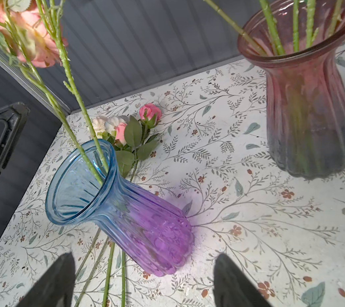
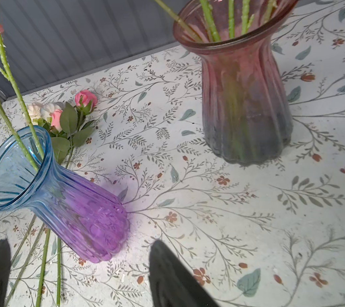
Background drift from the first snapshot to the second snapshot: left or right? Left.
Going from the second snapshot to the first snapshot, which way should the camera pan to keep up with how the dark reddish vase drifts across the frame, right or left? Right.
